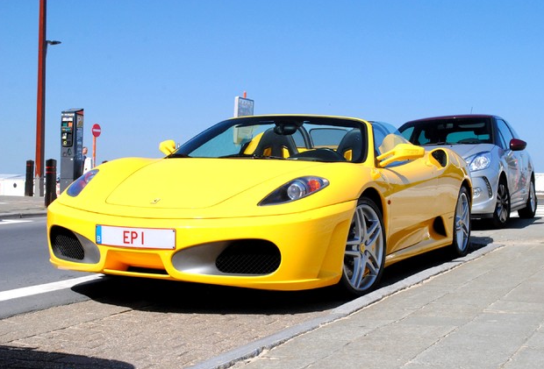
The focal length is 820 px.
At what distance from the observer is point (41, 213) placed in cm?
1534

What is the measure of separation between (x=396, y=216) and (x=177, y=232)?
77.1 inches

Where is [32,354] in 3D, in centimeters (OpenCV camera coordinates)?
(-112, 80, 384)

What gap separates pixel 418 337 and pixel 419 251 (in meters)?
2.84

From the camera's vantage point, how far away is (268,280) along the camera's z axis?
15.8 ft

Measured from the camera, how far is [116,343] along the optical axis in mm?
4127

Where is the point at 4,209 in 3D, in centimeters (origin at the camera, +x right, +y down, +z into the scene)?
(-503, 48, 1547)

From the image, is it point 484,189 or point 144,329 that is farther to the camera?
point 484,189

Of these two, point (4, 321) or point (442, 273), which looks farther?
point (442, 273)

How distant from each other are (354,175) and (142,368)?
227cm

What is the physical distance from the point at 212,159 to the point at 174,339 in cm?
190

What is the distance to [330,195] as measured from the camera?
505 centimetres

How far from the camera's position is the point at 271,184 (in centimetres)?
505

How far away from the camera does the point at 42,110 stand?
24920 millimetres

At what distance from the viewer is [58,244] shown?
543cm

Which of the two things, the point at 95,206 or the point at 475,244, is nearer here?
the point at 95,206

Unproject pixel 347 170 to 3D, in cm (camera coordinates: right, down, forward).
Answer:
(50, -9, 539)

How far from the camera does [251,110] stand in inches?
781

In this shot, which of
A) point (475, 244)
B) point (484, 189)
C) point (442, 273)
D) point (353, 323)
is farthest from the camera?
point (484, 189)

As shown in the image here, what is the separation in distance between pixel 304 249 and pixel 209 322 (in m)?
0.70

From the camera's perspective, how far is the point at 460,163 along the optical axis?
7859mm

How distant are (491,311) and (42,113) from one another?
22.2 meters

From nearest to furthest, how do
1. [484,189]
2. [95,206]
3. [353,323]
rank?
1. [353,323]
2. [95,206]
3. [484,189]
